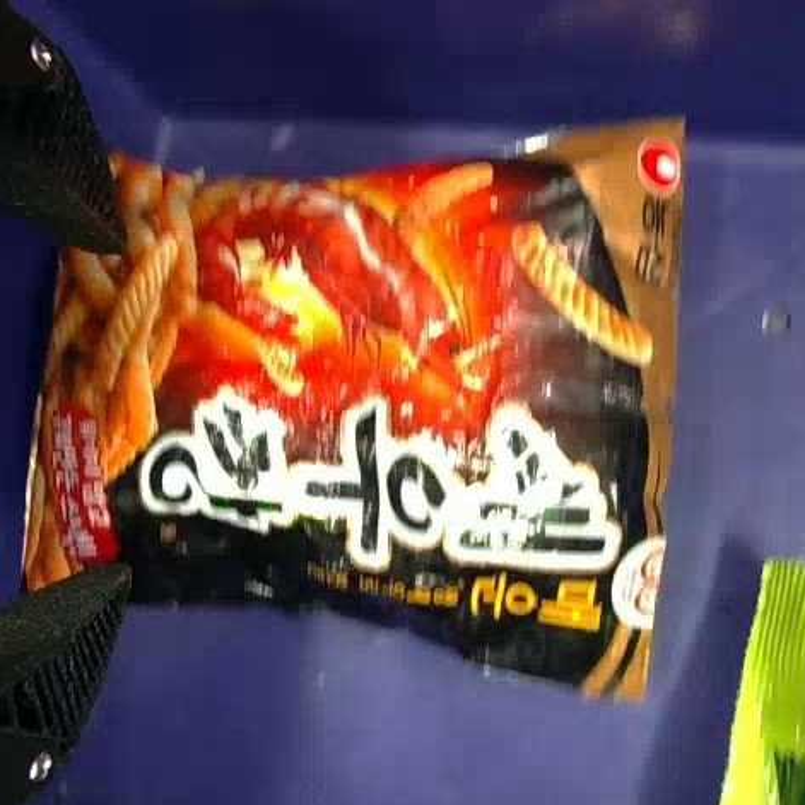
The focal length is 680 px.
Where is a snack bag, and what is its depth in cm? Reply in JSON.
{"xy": [381, 378], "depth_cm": 19.0}
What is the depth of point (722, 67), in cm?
18.8
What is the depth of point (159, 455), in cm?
20.2
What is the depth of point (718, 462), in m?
0.208
